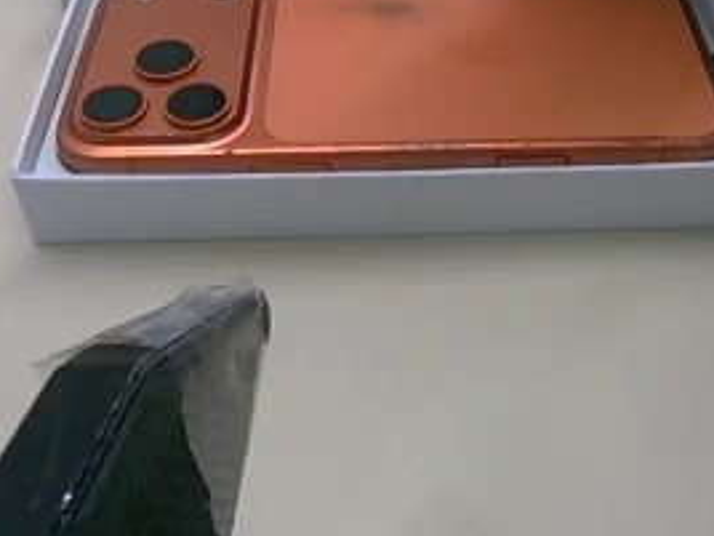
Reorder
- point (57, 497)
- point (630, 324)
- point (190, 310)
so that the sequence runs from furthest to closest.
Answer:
point (630, 324) → point (190, 310) → point (57, 497)

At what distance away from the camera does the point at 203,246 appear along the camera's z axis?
24.0cm

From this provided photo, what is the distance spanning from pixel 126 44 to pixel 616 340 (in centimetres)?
13.9

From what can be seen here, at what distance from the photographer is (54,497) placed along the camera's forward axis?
67 mm

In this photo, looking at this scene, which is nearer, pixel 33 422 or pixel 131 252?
pixel 33 422

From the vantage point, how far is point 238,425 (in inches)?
3.78

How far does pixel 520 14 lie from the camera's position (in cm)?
27.5

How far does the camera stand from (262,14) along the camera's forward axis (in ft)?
0.901

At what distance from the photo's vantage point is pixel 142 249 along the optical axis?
0.791 feet

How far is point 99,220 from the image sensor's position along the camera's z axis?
0.787 feet

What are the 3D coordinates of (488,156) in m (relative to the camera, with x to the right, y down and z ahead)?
(0.031, -0.026, 0.243)

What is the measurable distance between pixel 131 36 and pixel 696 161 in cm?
14.2

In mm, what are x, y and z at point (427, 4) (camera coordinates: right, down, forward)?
(19, -70, 277)

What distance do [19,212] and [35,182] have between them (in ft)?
0.054

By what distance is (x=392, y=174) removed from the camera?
23.3 cm

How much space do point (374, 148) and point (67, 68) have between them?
0.080 metres

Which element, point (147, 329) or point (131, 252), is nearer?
point (147, 329)

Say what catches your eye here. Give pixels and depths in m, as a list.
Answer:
- shallow white tray [427,190]: 0.233 m
